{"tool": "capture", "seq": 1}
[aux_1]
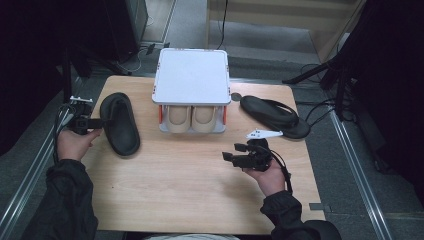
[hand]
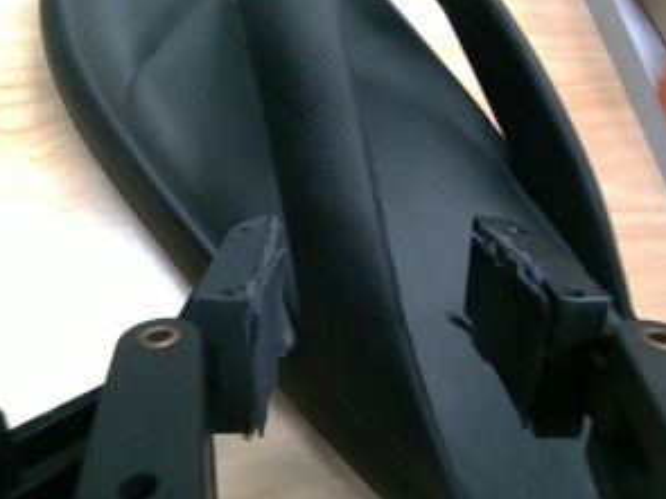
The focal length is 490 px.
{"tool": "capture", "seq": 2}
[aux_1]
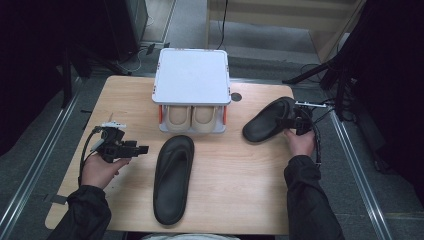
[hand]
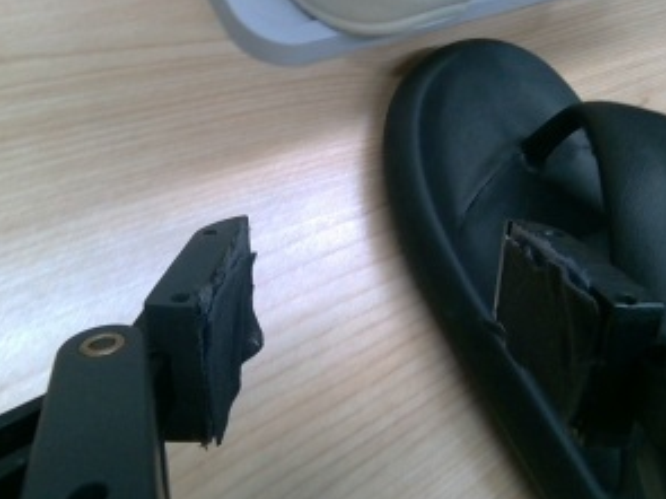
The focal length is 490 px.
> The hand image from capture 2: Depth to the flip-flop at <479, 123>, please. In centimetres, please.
19.3
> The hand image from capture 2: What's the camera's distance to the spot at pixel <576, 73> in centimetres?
25.2
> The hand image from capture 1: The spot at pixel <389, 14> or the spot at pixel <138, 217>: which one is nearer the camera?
spot at pixel <138, 217>
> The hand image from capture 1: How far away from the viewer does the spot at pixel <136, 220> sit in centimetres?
15.0
